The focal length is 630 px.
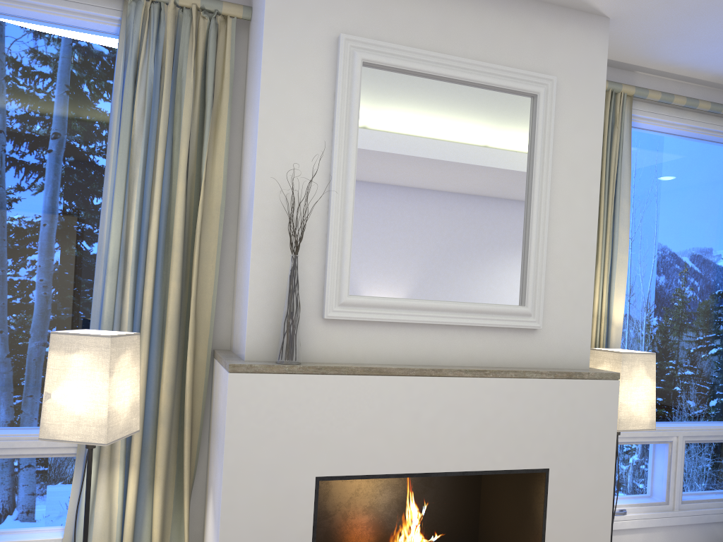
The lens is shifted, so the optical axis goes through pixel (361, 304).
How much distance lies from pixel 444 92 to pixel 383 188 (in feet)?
1.36

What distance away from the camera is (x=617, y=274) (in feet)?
9.29

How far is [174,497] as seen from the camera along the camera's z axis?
227cm

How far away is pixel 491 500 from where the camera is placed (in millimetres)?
2616

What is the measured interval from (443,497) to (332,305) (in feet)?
3.57

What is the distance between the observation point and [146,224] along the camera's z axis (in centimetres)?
223

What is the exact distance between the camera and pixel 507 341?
2311 millimetres

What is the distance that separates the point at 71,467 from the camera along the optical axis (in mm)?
2220

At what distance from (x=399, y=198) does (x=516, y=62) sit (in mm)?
700

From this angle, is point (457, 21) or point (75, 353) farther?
point (457, 21)

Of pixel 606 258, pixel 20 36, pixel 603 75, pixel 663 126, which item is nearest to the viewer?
pixel 20 36

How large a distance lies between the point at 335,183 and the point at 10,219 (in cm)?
116

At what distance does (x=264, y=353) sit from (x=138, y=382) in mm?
408

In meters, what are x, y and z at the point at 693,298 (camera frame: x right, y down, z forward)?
(1.69, -0.03, 3.19)

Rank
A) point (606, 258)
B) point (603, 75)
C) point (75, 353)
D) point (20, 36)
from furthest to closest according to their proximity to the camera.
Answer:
point (606, 258) → point (603, 75) → point (20, 36) → point (75, 353)

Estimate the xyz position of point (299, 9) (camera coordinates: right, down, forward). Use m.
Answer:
(-0.20, -0.96, 2.04)

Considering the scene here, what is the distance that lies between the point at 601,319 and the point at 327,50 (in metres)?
1.68

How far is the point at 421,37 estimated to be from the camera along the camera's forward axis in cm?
218

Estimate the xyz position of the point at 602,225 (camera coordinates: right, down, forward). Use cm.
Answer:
(108, -36, 281)

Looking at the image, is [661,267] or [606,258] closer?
[606,258]

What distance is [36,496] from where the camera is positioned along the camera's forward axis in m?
2.19

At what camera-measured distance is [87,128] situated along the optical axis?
7.44ft

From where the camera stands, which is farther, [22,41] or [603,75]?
[603,75]
